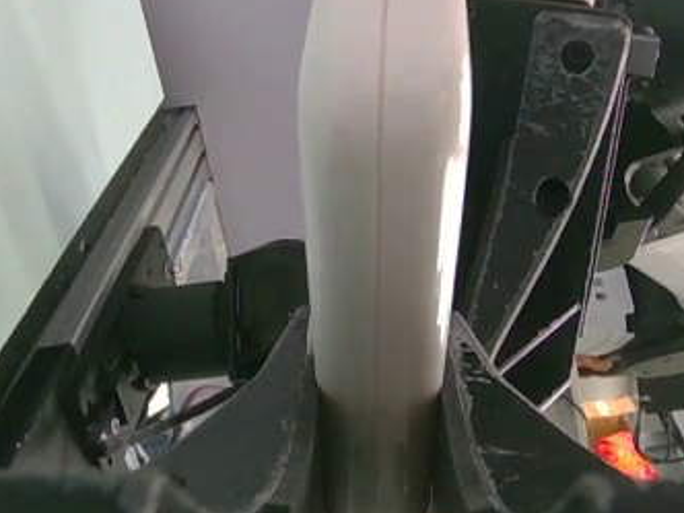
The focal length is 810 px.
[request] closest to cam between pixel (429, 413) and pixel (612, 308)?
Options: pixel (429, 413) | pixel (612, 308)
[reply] pixel (429, 413)
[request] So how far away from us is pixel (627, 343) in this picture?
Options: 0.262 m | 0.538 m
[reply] 0.538 m
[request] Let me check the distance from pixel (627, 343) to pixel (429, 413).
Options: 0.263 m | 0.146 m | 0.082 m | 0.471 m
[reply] 0.471 m
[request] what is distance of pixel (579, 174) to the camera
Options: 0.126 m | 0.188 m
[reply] 0.188 m
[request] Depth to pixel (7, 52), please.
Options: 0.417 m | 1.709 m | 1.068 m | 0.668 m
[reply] 0.417 m
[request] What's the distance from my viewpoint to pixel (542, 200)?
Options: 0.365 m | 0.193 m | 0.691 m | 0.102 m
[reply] 0.193 m
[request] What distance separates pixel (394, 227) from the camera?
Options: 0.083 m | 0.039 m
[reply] 0.083 m
